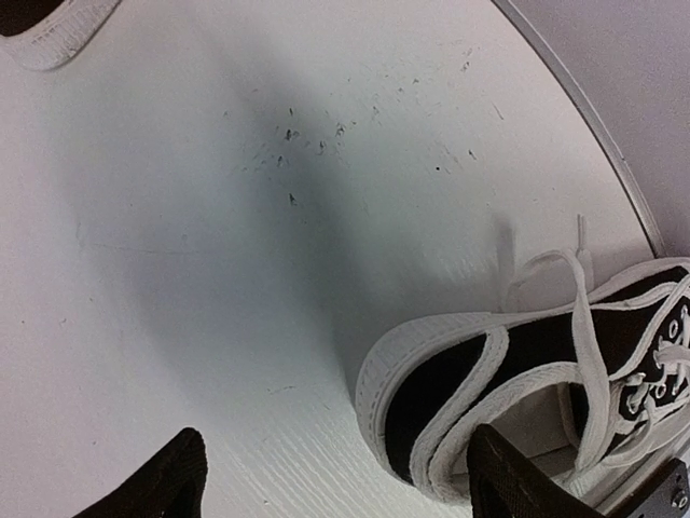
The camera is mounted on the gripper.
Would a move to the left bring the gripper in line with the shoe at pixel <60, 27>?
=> yes
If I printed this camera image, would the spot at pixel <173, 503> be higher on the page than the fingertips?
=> no
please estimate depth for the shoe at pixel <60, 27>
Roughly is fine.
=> 16cm
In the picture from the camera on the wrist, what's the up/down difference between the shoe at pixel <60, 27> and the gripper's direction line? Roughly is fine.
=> up: 15cm
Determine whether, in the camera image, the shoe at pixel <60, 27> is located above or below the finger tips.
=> above
